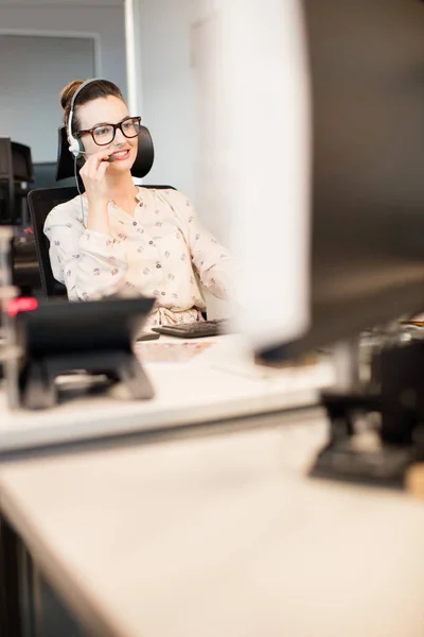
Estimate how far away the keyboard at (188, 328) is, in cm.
151.0
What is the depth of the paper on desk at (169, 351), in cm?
131.8
